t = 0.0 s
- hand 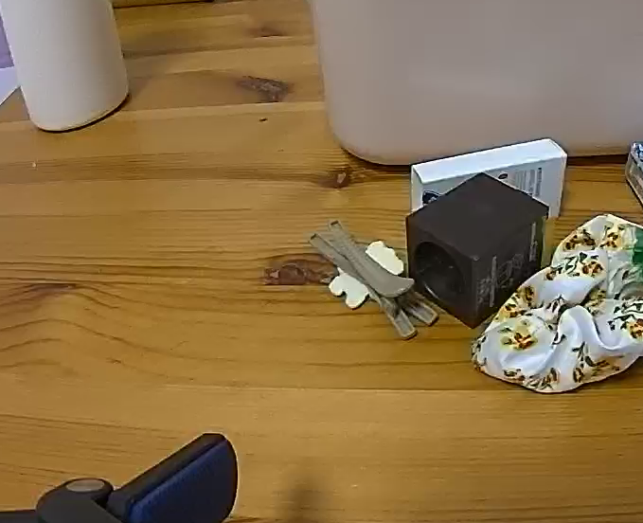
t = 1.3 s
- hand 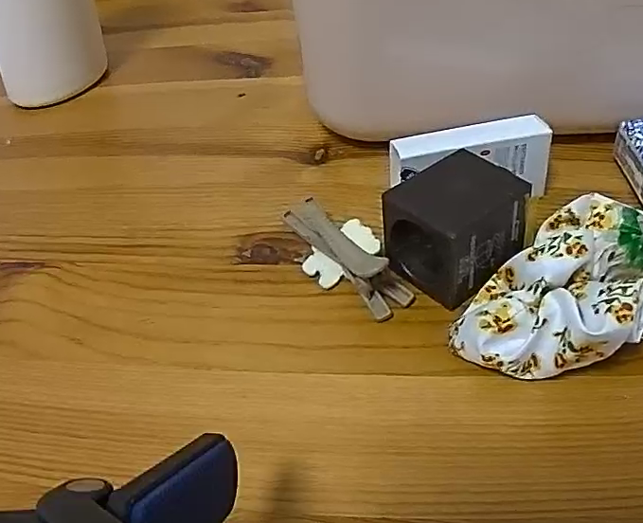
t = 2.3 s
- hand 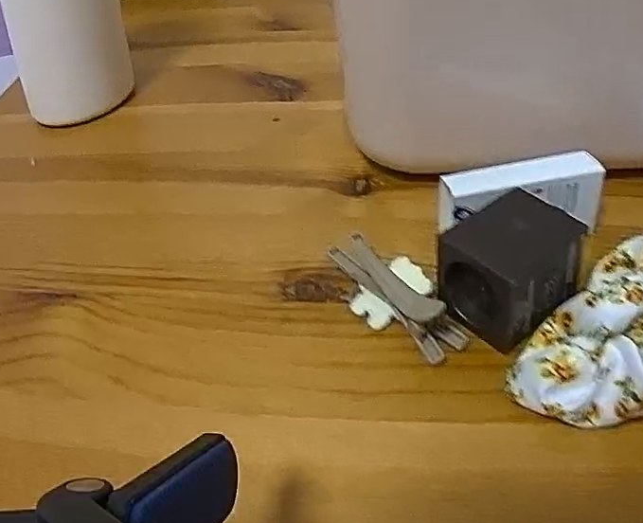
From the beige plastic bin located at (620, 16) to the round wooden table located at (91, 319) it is 21.7 centimeters.
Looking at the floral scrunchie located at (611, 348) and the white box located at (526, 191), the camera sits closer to the floral scrunchie.
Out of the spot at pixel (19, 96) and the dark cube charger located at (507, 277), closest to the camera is the dark cube charger located at (507, 277).
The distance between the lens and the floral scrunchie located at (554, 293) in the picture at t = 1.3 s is 19.6 centimeters.
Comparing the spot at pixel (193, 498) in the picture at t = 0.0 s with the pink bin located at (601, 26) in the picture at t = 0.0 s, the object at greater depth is the pink bin located at (601, 26) in the picture at t = 0.0 s.
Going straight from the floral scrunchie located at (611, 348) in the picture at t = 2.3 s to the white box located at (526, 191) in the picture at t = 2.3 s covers 6.5 centimeters.
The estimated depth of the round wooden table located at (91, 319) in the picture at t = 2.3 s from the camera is 25.2 centimeters.
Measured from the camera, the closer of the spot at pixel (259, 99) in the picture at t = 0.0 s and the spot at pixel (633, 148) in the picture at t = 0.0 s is the spot at pixel (633, 148) in the picture at t = 0.0 s.
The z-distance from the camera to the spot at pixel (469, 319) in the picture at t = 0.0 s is 23.5 centimeters.
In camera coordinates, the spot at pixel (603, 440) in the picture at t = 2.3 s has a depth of 18.9 centimeters.
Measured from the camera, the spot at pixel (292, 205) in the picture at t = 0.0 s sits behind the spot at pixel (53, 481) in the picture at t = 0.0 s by 9.6 centimeters.
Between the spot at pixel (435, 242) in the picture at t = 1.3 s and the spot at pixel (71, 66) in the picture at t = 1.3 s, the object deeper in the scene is the spot at pixel (71, 66) in the picture at t = 1.3 s.
